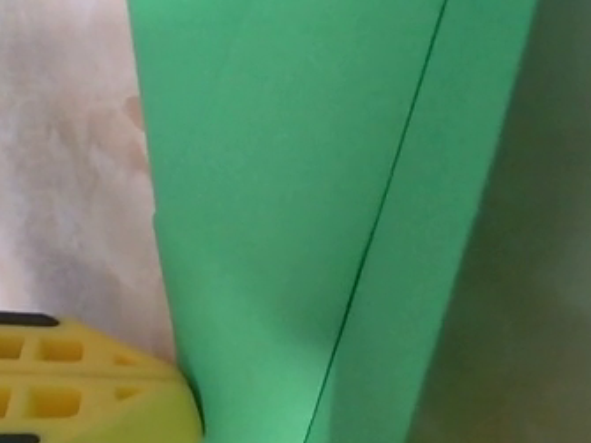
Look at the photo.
So is the point at (302, 198) further from the camera than 0.063 m, would you say?
A: Yes
B: No
A
So which is further, the point at (464, 281) or the point at (43, 255)?
A: the point at (464, 281)
B: the point at (43, 255)
B
So how far away from us is the point at (344, 205) in this picture?
A: 0.043 m
B: 0.091 m
C: 0.021 m
D: 0.010 m
B
